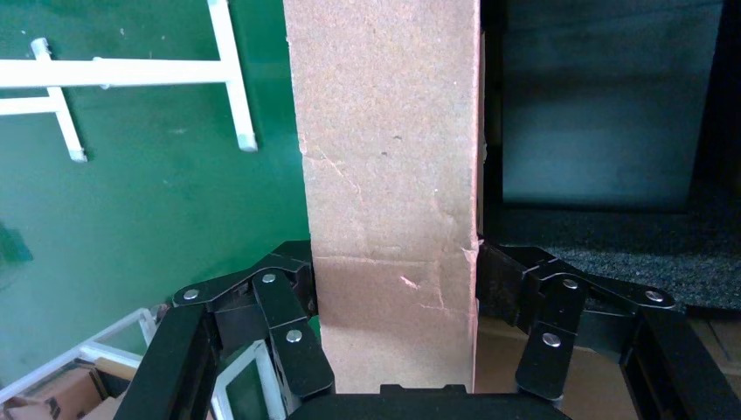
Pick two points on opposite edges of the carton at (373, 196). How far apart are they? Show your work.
True span ≈ 5.6 cm
Edge pixels: (306, 196), (477, 196)
Span in the image = 477 - 306 = 171 px
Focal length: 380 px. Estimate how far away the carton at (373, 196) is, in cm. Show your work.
Depth = focal length * true span / span in the image = 380 * 5.6 / 171 = 12.4 cm
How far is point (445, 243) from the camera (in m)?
0.12
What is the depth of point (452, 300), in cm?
12.8
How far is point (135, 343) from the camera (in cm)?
192.0
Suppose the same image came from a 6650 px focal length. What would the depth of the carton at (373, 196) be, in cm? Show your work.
Depth = focal length * true span / span in the image = 6650 * 5.6 / 171 = 217.8 cm
